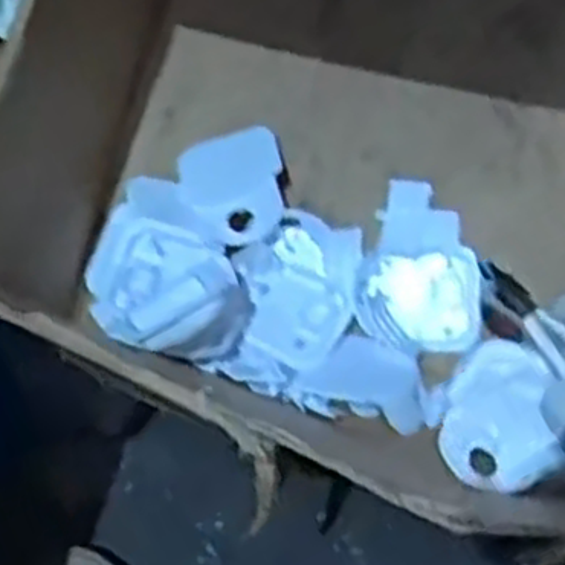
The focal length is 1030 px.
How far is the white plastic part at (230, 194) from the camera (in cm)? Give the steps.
Endpoints: (239, 130), (239, 248)
Actual size ≈ 10.2 cm
Size in the image = 248 − 130 = 118 px
Depth = focal length × actual size / size in the image = 1030 × 10.2 / 118 = 89.0 cm
